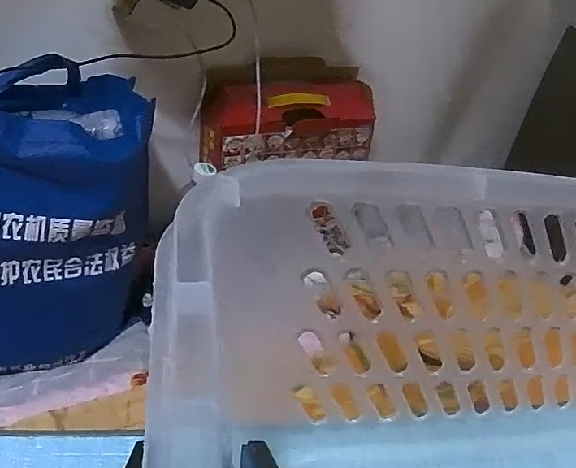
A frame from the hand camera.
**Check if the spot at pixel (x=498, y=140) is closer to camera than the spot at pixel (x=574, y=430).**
no

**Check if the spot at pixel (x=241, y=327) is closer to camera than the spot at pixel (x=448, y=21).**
yes

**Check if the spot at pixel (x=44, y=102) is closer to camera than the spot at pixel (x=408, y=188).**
no

